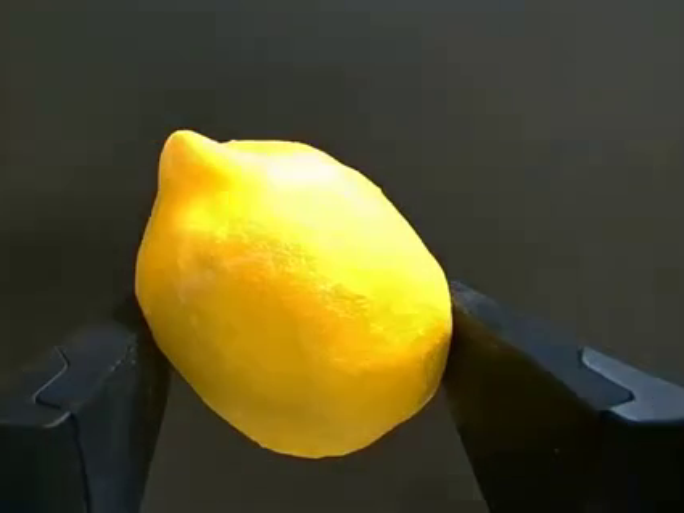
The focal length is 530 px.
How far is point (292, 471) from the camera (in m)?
0.227
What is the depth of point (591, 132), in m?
0.248
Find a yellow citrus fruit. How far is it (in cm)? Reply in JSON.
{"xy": [293, 288], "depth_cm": 7.8}
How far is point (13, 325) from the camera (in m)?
0.194
